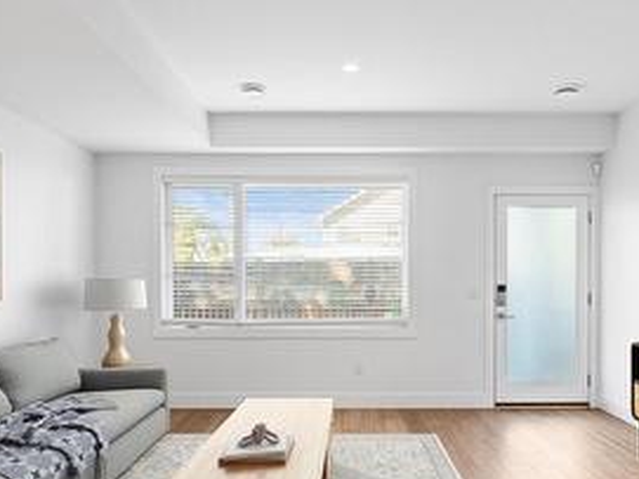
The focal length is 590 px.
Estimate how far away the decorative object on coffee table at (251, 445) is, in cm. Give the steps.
Edges: (220, 454), (291, 451)
Physical size ~ 29.4 cm
Size in the image = sqrt((291 - 220)**2 + (454 - 451)**2) = 71 px
Depth = focal length * physical size / size in the image = 590 * 29.4 / 71 = 244.3 cm
